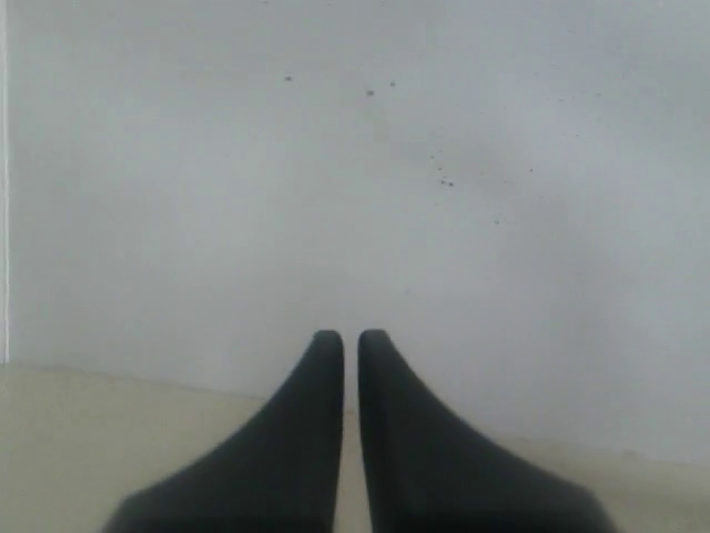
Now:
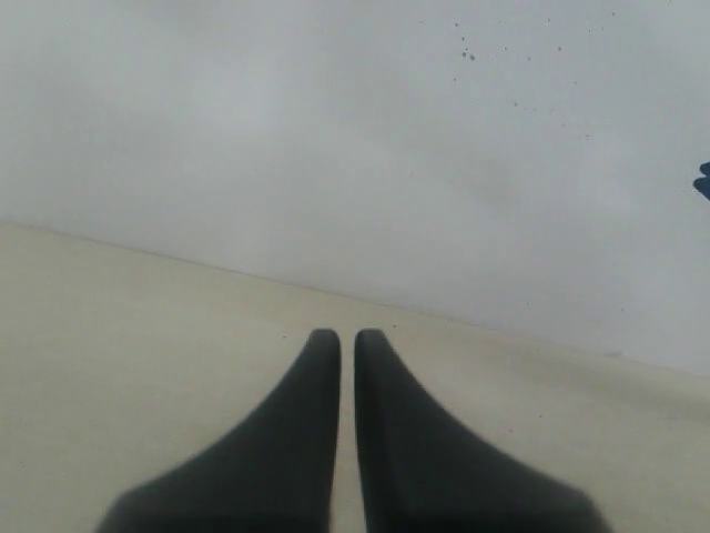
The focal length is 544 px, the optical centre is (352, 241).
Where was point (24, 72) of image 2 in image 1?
[36, 217]
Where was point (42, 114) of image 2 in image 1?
[52, 254]
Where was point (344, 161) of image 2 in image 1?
[337, 281]
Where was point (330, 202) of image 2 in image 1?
[326, 320]
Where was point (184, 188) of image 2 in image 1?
[186, 313]
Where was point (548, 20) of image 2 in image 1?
[518, 149]
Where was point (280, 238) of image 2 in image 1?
[279, 356]
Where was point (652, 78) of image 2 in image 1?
[623, 194]
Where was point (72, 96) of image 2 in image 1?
[80, 236]
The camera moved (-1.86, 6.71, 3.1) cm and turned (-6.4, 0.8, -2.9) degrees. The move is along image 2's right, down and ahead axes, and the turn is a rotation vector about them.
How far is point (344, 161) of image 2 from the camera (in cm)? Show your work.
In image 1: (337, 281)
Lens distortion: small
Without the rotation = (337, 281) rotated by (6.4, -0.8, 2.9) degrees = (329, 219)
Shift in y = 219 − 161 = 58 px
Pixels from centre = 219 − 241 = -22 px
Depth = (focal length × move down − pixels from centre × move ahead) / shift = (544 × 6.71 − (-22) × 3.1) / 58 = (3650.24 − (-68.2)) / 58 = 3718.44 / 58 = 64.1 cm
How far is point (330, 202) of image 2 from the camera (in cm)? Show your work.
In image 1: (326, 320)
Lens distortion: small
Without the rotation = (326, 320) rotated by (6.4, -0.8, 2.9) degrees = (316, 257)
Shift in y = 257 − 202 = 55 px
Pixels from centre = 257 − 241 = 16 px
Depth = (focal length × move down − pixels from centre × move ahead) / shift = (544 × 6.71 − 16 × 3.1) / 55 = (3650.24 − 49.6) / 55 = 3600.64 / 55 = 65.5 cm
